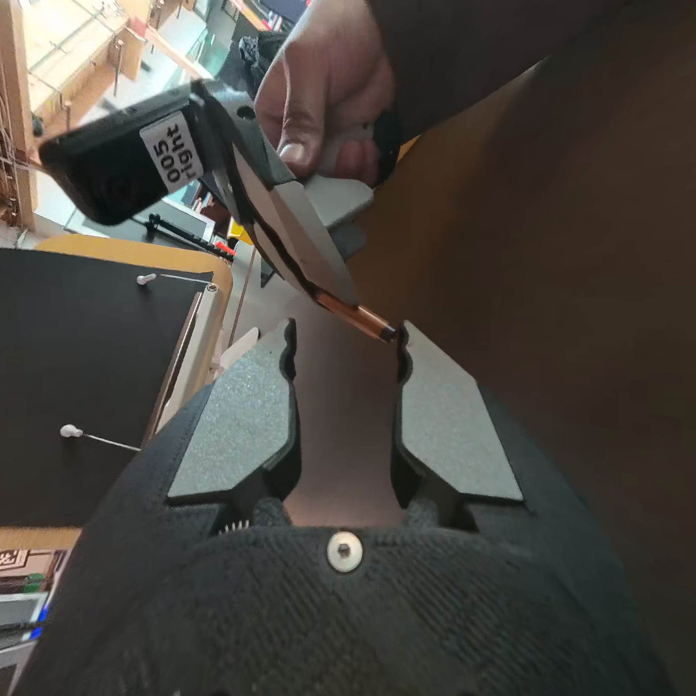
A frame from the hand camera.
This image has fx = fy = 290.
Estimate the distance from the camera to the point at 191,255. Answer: 0.399 m
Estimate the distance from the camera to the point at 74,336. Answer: 0.316 m
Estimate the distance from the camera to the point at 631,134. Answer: 0.140 m
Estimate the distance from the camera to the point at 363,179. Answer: 0.201 m
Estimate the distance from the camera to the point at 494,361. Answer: 0.154 m
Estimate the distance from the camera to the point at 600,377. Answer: 0.118 m
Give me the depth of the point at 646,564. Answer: 0.093 m
